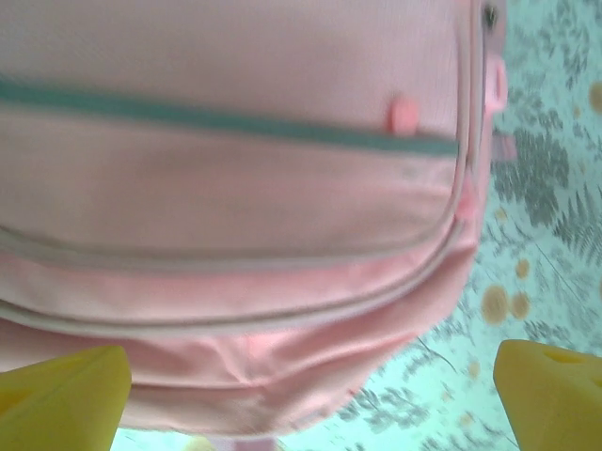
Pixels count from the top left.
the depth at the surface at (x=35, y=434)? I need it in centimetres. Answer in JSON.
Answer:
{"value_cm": 6.4}
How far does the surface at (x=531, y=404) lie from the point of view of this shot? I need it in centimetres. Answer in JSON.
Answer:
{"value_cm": 7.9}
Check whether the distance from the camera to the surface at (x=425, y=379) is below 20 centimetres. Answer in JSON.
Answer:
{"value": false}
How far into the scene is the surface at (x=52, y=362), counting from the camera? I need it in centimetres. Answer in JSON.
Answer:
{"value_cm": 8.2}
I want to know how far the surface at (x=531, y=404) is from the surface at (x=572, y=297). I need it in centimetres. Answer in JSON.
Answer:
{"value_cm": 43.4}
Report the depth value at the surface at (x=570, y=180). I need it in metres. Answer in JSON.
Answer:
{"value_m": 0.422}
